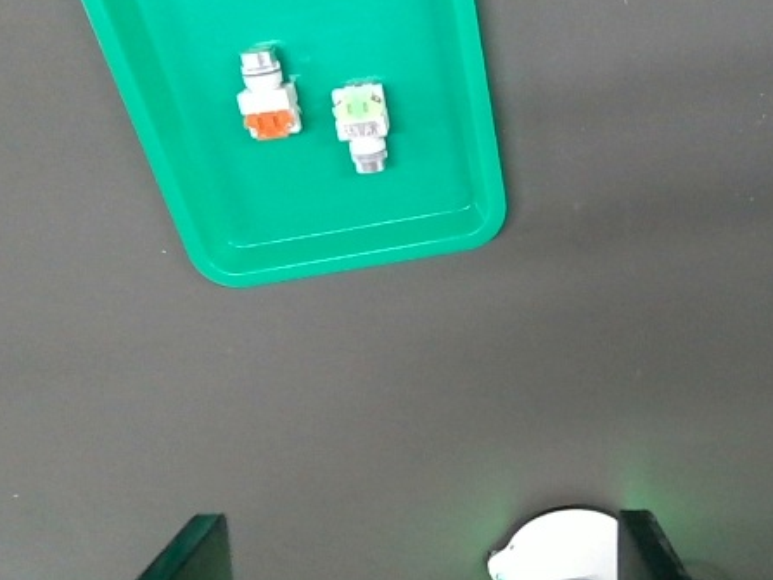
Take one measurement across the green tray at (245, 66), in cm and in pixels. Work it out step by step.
True size: about 26.6 cm
Edges: (119, 87), (478, 30)
Size in the image = sqrt((478 - 119)^2 + (87 - 30)^2) = 363 px
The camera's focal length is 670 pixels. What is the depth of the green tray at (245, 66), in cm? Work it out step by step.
Distance = focal length * true size / size in the image = 670 * 26.6 / 363 = 49.1 cm
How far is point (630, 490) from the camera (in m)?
0.728
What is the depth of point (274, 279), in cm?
56.7
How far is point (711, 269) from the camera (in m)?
0.594
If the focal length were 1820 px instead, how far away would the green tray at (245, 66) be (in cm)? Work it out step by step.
Distance = focal length * true size / size in the image = 1820 * 26.6 / 363 = 133.4 cm
